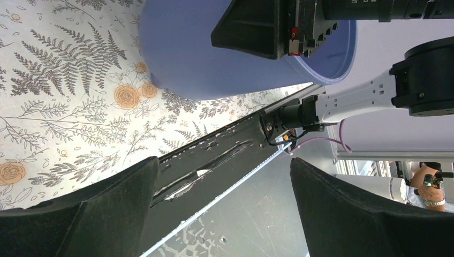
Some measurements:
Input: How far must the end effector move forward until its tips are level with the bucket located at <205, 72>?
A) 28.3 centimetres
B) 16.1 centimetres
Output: B
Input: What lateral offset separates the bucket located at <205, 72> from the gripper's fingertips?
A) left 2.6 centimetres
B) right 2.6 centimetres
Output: A
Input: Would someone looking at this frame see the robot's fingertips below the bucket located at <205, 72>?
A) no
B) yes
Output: B
